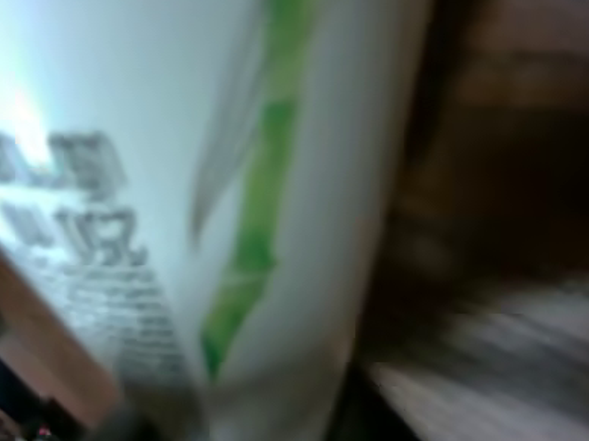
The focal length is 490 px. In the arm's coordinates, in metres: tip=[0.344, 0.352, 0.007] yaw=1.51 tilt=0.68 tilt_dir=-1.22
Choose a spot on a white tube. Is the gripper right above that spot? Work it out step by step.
White tube: at (148, 75)
Spot straight below the gripper: (304, 314)
Error right in the picture ≈ -0.004 m
Error up in the picture ≈ 0.066 m
Picture right, in the arm's axes = (cos(yaw), sin(yaw)) = (cos(1.51), sin(1.51)) = (0.061, 0.998)
Picture up, in the arm's axes = (-sin(yaw), cos(yaw)) = (-0.998, 0.061)
Move = error right × picture right + error up × picture up = -0.004 × (0.061, 0.998) + 0.066 × (-0.998, 0.061) = (-0.066, 0.000) m
Target = tip + move = (0.344, 0.352) + (-0.066, 0.000) = (0.278, 0.352) m
Length of the move = √((-0.066)² + 0.000²) = 0.066 m
Lined up (within 0.02 m)? 0.066 ≥ 0.02, so no
